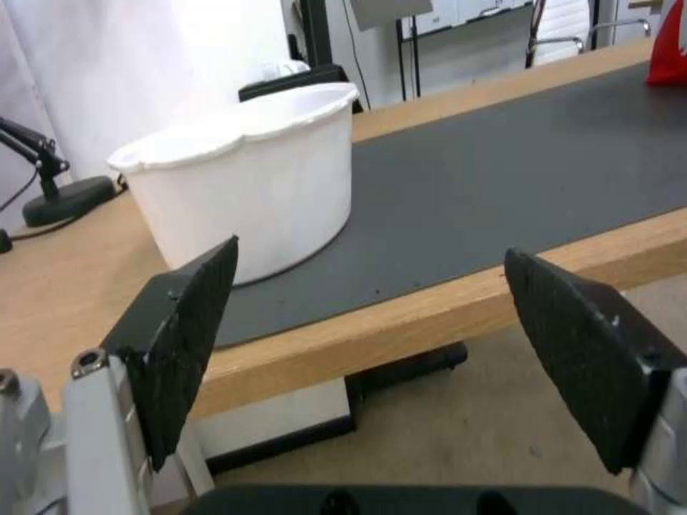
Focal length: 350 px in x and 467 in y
- Where along the depth axis is the surface at [19, 48], counting from the camera in cm? Return JSON.
- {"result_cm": 70.8}
- I want to know how far the surface at [266, 174] is from the bowl at [243, 179]. Use cm. Return JSON.
- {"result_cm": 1.7}
- Which is more close to camera, the surface at [58, 38] or the bowl at [243, 179]? Return JSON.
- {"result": "bowl at [243, 179]"}
